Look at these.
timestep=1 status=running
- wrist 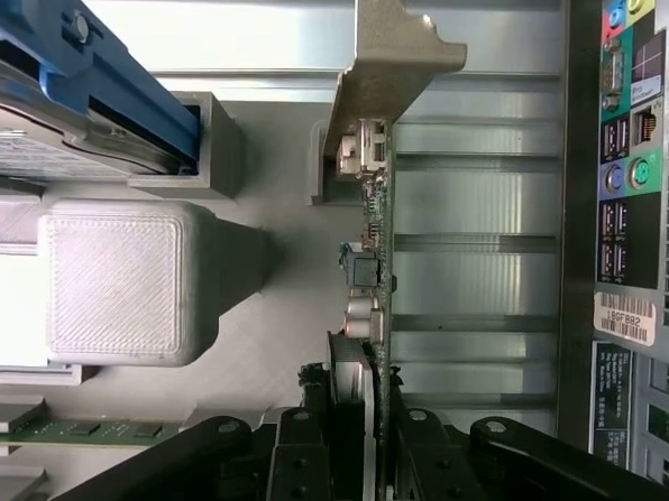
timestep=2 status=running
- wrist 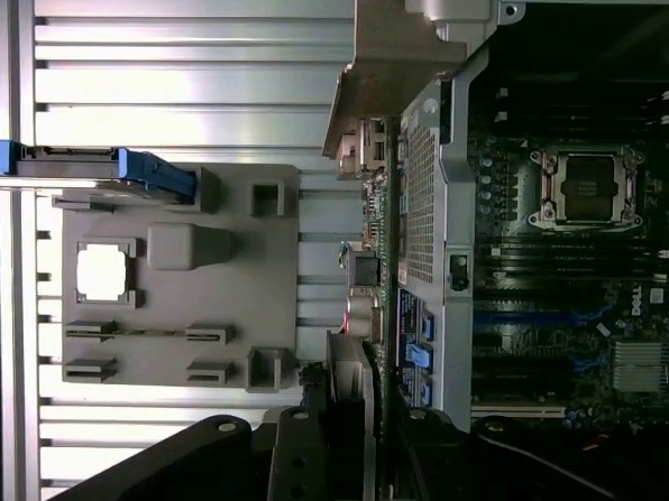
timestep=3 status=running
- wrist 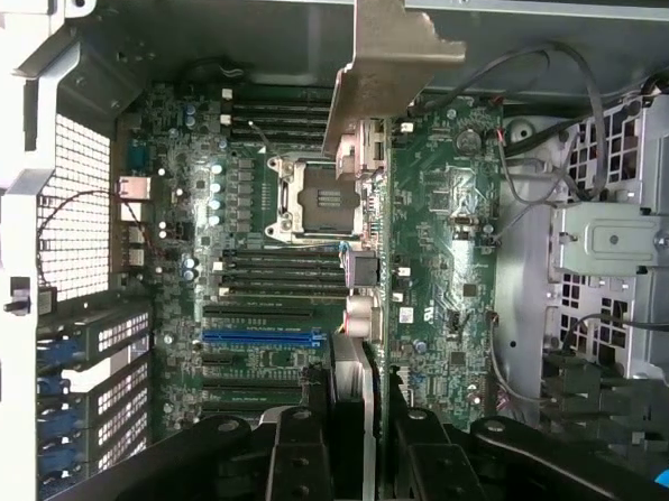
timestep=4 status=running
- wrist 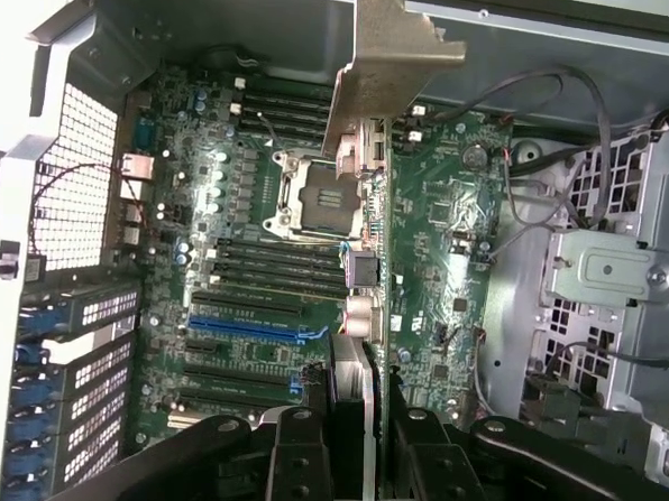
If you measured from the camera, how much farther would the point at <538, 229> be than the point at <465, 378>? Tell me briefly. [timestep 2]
That's about 15 centimeters.
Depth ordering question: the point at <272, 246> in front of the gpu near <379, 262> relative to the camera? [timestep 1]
no
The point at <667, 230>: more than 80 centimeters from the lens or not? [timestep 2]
no
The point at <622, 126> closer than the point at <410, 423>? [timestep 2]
no
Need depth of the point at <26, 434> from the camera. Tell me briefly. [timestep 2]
Roughly 41 centimeters from the viewpoint.
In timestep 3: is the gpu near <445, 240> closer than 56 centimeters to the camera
yes
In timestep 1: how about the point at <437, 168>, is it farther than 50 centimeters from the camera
no
